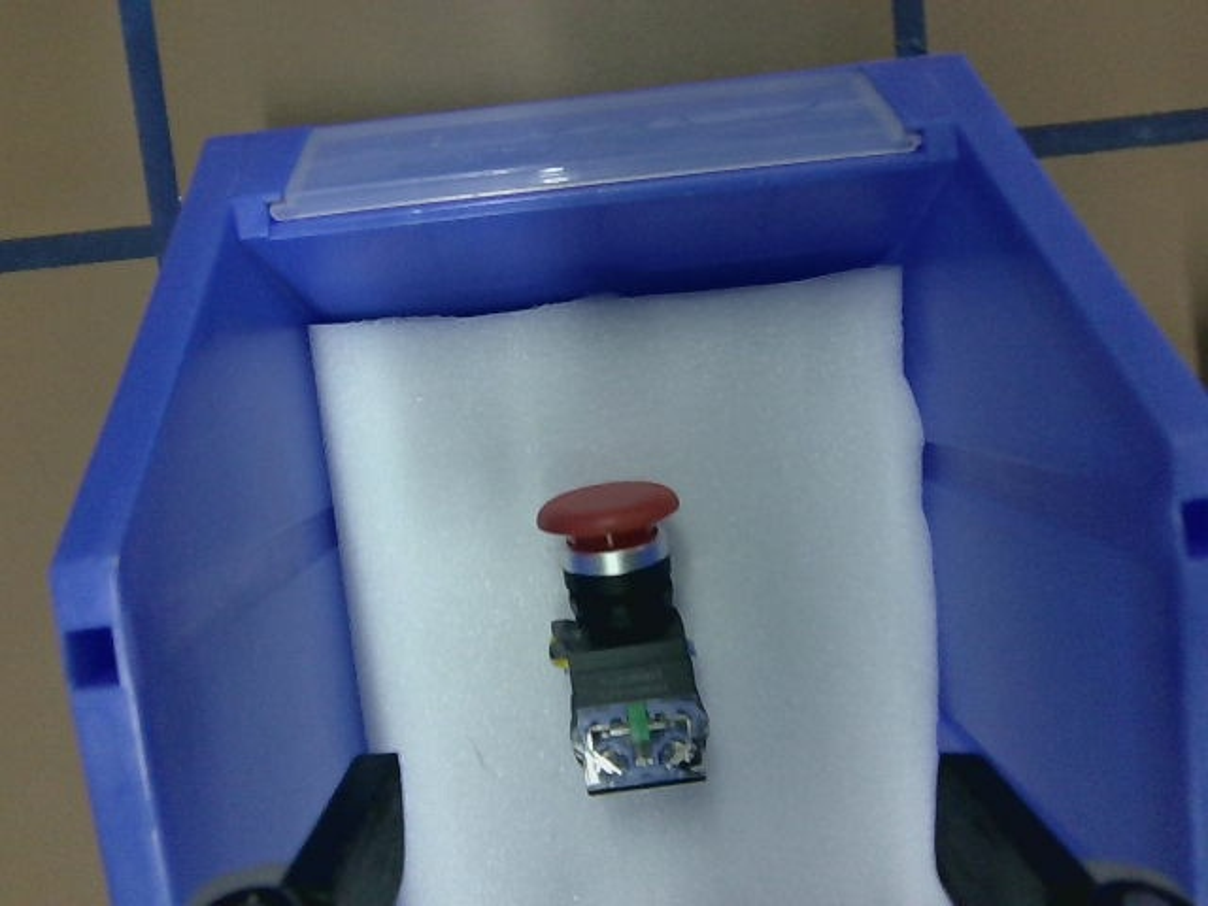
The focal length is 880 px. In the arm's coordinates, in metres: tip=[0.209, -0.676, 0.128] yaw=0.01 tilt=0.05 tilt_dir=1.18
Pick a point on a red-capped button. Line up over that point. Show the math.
Red-capped button: at (601, 518)
Spot straight below the gripper: (653, 660)
Offset right in the picture ≈ -0.014 m
Offset up in the picture ≈ 0.038 m
Picture right, in the arm's axes = (cos(yaw), sin(yaw)) = (cos(0.01), sin(0.01)) = (1.000, 0.010)
Picture up, in the arm's axes = (-sin(yaw), cos(yaw)) = (-0.010, 1.000)
Move = offset right · picture right + offset up · picture up = -0.014 · (1.000, 0.010) + 0.038 · (-0.010, 1.000) = (-0.014, 0.038) m
Goal = tip + move = (0.209, -0.676) + (-0.014, 0.038) = (0.195, -0.638) m
Distance to move = √((-0.014)² + 0.038²) = 0.040 m
Lined up to begin with (within 0.02 m)? 0.040 ≥ 0.02, so no
